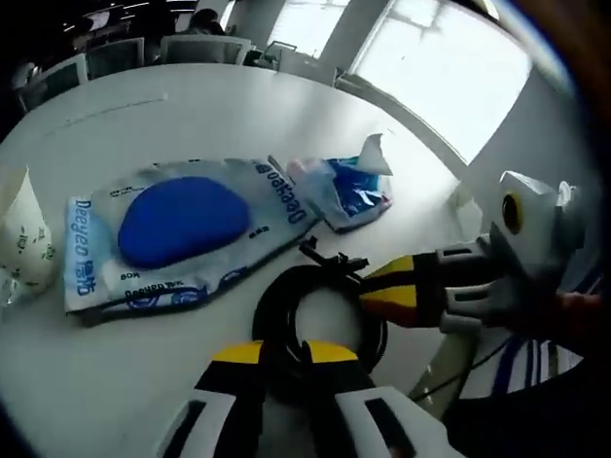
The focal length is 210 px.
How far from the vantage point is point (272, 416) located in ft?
0.314

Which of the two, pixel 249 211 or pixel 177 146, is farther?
pixel 177 146

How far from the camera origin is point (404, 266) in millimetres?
150

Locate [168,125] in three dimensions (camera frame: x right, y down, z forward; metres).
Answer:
(-0.210, -0.168, 0.241)

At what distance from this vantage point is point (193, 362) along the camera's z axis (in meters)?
0.101

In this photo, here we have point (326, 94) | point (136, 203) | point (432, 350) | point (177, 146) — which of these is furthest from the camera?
point (326, 94)

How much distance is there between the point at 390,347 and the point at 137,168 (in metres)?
0.334

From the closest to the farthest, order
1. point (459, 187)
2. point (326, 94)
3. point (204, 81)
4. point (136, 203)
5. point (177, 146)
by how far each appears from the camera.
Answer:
point (136, 203) → point (177, 146) → point (204, 81) → point (459, 187) → point (326, 94)

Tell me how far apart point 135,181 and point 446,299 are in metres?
0.275

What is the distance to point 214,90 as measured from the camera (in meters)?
0.376

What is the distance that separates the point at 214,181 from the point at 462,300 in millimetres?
227

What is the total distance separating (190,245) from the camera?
13.7 centimetres

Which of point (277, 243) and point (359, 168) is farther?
point (359, 168)

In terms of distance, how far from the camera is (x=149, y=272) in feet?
0.377

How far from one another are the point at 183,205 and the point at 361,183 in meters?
0.205

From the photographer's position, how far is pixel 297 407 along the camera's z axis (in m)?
0.105

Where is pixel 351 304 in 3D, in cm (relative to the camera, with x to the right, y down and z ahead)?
(4.2, 6.7, 17.3)

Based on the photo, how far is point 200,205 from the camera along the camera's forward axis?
16.0 cm

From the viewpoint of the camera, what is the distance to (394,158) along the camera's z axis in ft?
1.531

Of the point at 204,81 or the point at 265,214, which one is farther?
the point at 204,81

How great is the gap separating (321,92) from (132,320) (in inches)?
32.44

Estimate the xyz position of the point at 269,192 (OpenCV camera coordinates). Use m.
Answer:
(-0.034, -0.036, 0.197)

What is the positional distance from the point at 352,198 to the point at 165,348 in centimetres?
23.7
